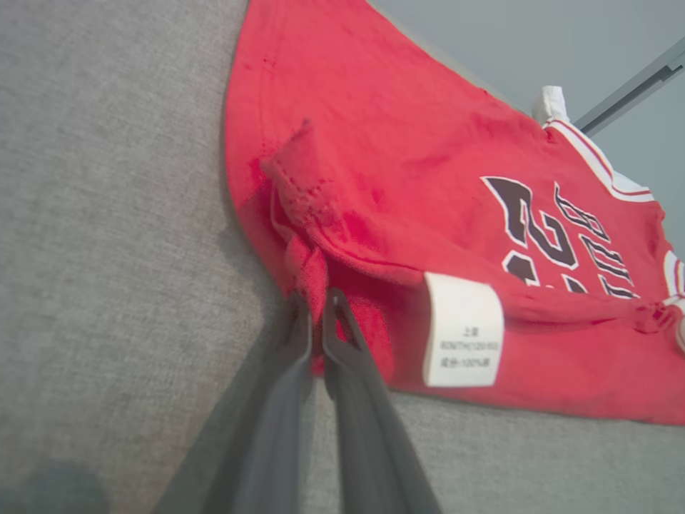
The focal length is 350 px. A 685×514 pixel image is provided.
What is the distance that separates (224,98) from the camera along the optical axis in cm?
13.0

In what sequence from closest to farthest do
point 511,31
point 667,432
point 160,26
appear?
point 160,26
point 667,432
point 511,31

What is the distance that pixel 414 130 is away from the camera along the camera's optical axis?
17.7 centimetres

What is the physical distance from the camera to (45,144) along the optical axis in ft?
0.291

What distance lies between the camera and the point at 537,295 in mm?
136

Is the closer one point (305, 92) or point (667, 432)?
point (305, 92)

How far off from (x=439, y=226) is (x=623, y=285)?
170mm

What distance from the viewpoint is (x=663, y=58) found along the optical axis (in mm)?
621

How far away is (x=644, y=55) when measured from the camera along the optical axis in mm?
615

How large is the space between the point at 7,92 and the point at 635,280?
1.139ft

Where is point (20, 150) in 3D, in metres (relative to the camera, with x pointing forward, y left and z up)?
(0.085, 0.084, 0.028)

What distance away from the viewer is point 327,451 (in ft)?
0.325

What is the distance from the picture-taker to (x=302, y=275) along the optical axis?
0.315 ft

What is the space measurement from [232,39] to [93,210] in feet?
0.342

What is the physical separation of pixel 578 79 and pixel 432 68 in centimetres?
60.8

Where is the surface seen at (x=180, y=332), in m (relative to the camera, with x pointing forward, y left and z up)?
(0.089, 0.042, -0.020)

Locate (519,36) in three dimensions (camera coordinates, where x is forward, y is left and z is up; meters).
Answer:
(0.584, -0.294, 0.367)

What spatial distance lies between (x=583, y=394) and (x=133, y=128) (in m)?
0.197

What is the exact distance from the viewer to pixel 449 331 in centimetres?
9.6

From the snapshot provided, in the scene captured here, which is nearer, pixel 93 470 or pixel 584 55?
pixel 93 470

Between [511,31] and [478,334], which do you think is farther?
[511,31]

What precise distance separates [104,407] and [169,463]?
0.019 m

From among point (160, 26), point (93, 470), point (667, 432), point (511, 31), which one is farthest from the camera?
point (511, 31)
